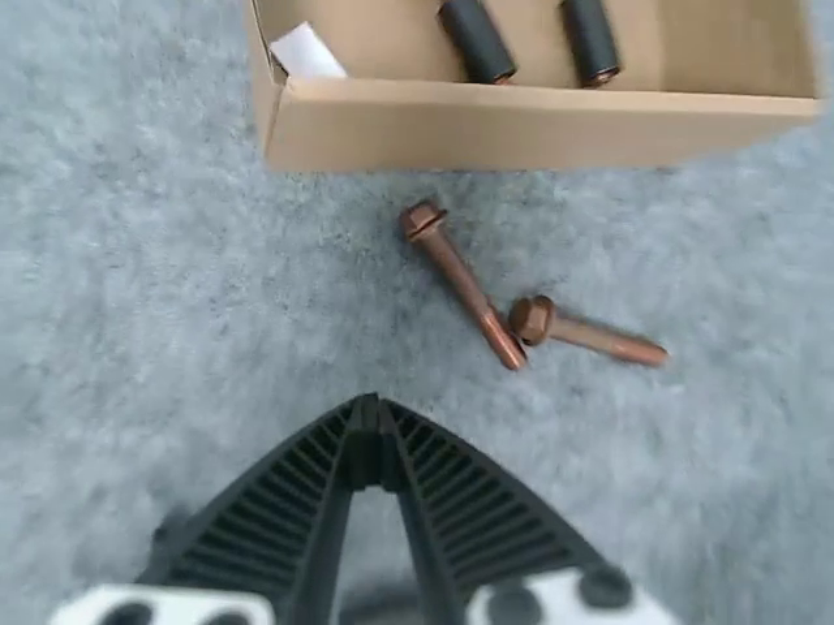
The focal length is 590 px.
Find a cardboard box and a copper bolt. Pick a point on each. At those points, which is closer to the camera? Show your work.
Cardboard box: at (719, 77), depth ≈ 24.8 cm
Copper bolt: at (421, 220), depth ≈ 21.5 cm
Depths: 21.5 < 24.8
Closer to the camera: copper bolt
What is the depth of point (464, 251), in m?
0.24
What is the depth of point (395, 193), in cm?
22.8
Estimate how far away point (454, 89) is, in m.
0.16
